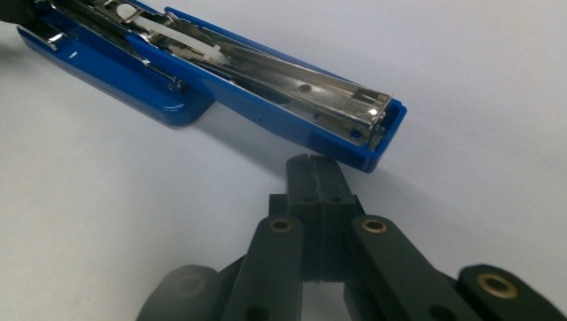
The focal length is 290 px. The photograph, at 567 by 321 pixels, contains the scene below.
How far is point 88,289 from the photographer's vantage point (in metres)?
0.10

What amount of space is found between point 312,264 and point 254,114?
58 millimetres

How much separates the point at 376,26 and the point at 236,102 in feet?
0.35

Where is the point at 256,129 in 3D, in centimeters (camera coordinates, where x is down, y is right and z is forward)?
(-1.4, -1.2, 13.4)

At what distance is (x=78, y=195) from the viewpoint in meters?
0.12

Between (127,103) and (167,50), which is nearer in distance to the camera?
(167,50)

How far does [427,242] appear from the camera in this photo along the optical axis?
4.17 inches

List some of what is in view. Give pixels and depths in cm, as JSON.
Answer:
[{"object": "white worktop", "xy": [470, 80], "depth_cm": 14.3}, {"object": "blue stapler", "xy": [221, 80], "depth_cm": 10.6}]

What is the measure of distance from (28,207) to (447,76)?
0.653 feet

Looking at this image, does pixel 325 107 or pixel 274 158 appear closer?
pixel 325 107

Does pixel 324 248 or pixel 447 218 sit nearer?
pixel 324 248

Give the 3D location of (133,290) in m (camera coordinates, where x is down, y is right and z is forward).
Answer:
(0.046, -0.053, 0.102)

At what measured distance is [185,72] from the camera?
115 mm

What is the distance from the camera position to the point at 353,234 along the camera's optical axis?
0.07 metres

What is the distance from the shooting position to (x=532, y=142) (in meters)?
0.12

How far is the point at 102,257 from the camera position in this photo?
0.355 feet

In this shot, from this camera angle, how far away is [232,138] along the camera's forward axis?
0.13m

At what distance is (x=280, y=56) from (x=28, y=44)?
0.514 feet
